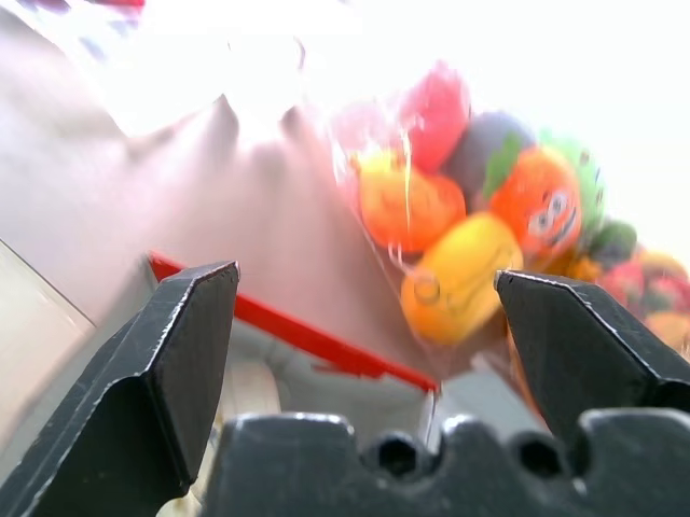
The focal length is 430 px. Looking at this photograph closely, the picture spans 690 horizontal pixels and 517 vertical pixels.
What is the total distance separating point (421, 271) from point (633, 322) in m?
0.204

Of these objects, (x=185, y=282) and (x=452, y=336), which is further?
(x=452, y=336)

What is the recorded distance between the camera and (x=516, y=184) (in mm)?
294

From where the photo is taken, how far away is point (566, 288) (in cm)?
7.6

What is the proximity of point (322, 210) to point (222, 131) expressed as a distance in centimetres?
10.2

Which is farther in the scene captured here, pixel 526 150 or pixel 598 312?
pixel 526 150

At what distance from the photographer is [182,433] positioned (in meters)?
0.064

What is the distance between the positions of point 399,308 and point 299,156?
148 mm

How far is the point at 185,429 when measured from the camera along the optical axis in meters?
0.065

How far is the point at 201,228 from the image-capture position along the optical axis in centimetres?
28.5

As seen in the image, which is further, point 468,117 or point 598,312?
point 468,117

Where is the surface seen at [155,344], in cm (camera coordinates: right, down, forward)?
(-2.7, 1.2, 6.1)

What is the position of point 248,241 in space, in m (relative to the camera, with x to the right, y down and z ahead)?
(-0.063, -0.012, 0.295)

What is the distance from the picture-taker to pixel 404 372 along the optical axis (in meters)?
0.201

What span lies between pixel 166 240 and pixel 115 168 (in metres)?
0.066

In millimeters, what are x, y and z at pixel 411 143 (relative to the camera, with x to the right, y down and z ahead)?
(50, -82, 302)

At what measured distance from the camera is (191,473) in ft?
0.216

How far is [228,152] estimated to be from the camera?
12.97 inches

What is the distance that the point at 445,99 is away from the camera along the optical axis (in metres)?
0.305

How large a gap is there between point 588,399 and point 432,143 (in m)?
0.255

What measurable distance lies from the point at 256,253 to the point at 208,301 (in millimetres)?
215
